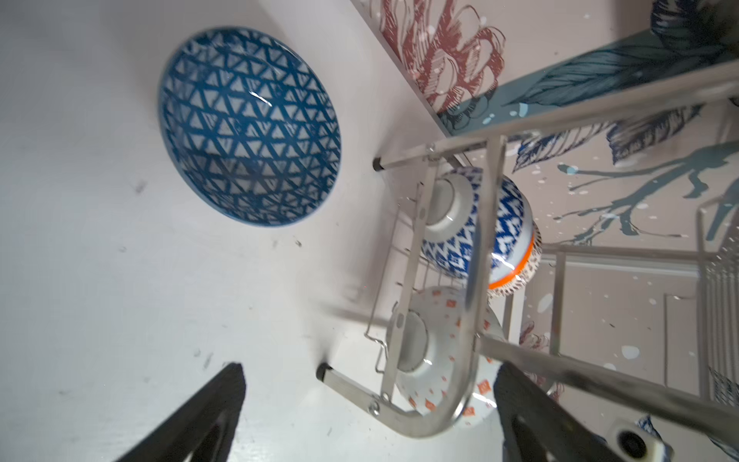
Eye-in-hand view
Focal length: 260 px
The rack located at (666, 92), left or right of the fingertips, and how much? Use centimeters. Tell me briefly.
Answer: About 17.5 centimetres to the right, I think.
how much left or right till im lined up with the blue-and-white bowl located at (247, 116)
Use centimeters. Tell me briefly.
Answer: Best guess: 9.2 centimetres to the left.
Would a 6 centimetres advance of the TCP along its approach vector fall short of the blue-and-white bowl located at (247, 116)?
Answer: Yes.
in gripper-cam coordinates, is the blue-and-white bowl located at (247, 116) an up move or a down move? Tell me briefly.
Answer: Move the hand up.
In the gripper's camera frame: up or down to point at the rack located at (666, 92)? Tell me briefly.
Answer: Up, in its own frame.
